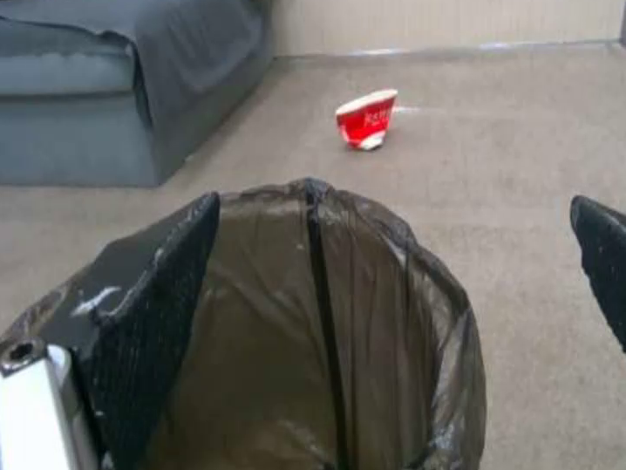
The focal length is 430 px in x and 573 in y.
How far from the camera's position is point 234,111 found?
3.973 feet

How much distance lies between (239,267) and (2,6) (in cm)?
92.4

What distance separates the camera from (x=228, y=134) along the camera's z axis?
1107 mm

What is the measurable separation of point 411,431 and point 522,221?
502 mm

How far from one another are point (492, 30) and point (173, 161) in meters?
1.037

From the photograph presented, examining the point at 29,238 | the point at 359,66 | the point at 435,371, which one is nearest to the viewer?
the point at 435,371

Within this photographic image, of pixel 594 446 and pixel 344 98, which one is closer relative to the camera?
pixel 594 446

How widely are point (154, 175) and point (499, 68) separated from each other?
0.974 meters

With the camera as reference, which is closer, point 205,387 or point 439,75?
point 205,387

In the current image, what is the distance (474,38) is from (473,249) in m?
0.908

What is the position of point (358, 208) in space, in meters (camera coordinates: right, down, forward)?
(0.032, -0.013, 0.290)

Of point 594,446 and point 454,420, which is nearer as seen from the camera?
point 454,420

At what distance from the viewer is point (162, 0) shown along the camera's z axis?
2.882ft

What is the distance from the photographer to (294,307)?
342 mm

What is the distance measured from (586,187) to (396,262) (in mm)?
651

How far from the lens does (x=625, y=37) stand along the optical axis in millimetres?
1212

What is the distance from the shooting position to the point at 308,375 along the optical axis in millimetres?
362

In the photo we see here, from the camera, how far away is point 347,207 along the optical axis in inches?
11.61

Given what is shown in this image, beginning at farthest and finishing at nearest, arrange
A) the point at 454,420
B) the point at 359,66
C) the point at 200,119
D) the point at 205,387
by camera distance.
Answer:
1. the point at 359,66
2. the point at 200,119
3. the point at 205,387
4. the point at 454,420

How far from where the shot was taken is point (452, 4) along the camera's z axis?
4.346 feet

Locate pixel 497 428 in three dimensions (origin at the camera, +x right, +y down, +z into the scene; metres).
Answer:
(0.192, 0.151, 0.435)

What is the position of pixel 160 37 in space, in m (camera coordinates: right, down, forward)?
(-0.293, -0.288, 0.836)

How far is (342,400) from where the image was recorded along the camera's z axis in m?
0.348
